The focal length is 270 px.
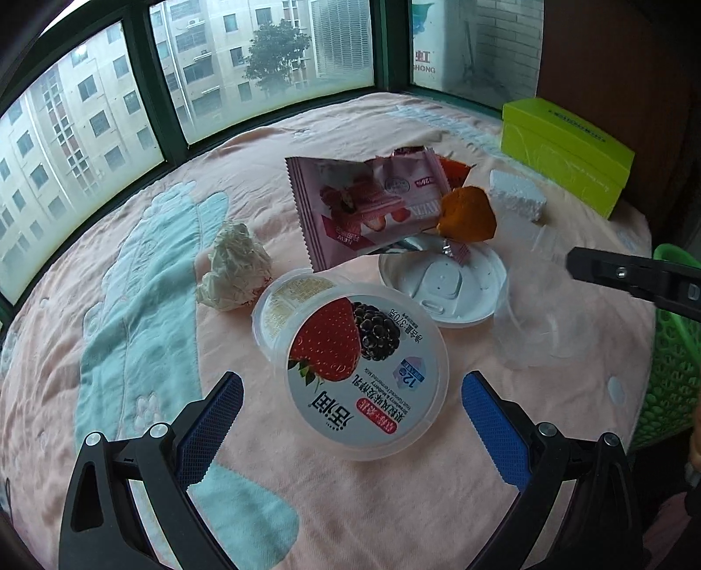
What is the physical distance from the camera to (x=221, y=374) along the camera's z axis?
0.165 m

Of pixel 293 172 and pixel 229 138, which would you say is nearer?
pixel 293 172

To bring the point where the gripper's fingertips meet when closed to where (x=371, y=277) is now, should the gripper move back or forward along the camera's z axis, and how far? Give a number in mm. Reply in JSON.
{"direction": "forward", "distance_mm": 72}

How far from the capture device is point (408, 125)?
0.404 metres

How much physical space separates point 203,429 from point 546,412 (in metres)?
0.182

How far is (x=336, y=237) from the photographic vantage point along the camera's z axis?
16.2 cm

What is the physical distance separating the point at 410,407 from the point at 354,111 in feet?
1.894

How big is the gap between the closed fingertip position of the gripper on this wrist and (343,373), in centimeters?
1.2

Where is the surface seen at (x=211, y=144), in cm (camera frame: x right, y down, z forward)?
(-29.0, -32.4, 44.5)

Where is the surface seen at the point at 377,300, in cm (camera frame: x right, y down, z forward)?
(1.4, 0.1, 13.2)

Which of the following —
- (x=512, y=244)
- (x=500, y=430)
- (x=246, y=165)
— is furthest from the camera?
(x=246, y=165)

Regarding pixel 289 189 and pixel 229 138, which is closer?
pixel 289 189

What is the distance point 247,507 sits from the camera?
11.2 cm

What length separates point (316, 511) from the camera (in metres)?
0.111

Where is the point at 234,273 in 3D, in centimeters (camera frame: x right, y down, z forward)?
(-7.5, -1.6, 16.5)

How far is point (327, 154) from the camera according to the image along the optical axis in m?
0.343

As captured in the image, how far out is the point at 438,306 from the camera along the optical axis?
178mm

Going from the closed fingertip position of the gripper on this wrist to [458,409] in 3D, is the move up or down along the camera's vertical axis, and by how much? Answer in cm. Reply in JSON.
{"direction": "down", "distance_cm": 2.9}

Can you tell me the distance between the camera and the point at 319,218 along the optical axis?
0.160 metres

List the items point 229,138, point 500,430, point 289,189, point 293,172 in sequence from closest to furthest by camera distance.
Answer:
point 500,430, point 293,172, point 289,189, point 229,138

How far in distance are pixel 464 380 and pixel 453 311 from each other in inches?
2.97

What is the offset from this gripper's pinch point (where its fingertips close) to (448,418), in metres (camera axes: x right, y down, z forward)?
(0.057, 0.034, 0.006)

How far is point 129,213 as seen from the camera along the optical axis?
1.096 ft

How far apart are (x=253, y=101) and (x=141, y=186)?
31.1cm

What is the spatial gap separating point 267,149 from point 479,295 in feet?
1.294

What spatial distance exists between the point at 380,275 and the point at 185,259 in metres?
0.192

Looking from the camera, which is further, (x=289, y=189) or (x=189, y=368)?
(x=289, y=189)
